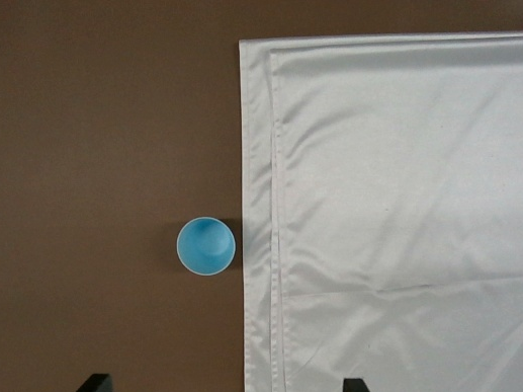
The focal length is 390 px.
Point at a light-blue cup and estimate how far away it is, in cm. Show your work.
Pixel: (205, 243)
Opposite edges: (177, 246), (235, 246)
Size in pixels = 235 − 177 = 58 px
Real size ≈ 8.5 cm
Depth = focal length × real size / size in pixels = 390 × 8.5 / 58 = 57.2 cm
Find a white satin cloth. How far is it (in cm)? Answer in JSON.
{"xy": [408, 159], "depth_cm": 57.3}
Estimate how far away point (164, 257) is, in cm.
60.0
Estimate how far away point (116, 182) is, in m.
0.585
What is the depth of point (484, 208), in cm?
58.1
